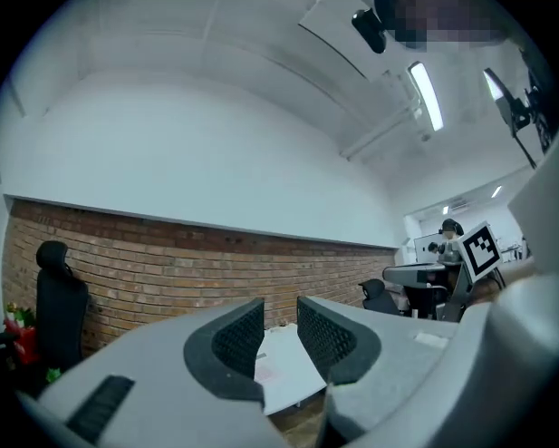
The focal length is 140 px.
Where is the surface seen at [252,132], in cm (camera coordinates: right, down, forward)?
(-24.6, -82.0, 109.6)

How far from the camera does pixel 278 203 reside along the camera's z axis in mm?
1033

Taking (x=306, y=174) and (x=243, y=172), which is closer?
(x=243, y=172)

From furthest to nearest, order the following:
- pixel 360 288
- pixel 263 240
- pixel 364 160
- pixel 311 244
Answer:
pixel 364 160
pixel 360 288
pixel 311 244
pixel 263 240

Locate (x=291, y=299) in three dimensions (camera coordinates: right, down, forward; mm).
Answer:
(93, 609, 1013)

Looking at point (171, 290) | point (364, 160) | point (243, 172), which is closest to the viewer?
point (171, 290)

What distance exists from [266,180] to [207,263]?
2.389 feet

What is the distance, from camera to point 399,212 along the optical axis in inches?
101.45

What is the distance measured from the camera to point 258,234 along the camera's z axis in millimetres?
1043

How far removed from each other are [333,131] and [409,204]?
2.419 m

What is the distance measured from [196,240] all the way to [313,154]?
4.835 feet

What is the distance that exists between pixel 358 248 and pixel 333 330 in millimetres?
1947

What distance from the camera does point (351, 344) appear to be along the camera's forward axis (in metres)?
0.050

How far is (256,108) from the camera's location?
1.236 m

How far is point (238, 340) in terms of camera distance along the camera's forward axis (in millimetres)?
69

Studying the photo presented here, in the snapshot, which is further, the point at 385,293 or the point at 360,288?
the point at 360,288

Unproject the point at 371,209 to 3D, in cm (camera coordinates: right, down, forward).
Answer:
(146.3, -22.9, 192.4)

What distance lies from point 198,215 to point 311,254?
0.981 metres

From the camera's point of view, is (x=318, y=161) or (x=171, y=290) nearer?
(x=171, y=290)

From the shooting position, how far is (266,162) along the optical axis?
1084 mm

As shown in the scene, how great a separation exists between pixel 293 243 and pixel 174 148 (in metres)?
1.153

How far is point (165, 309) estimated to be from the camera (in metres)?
0.589

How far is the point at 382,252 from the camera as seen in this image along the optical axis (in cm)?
209.9
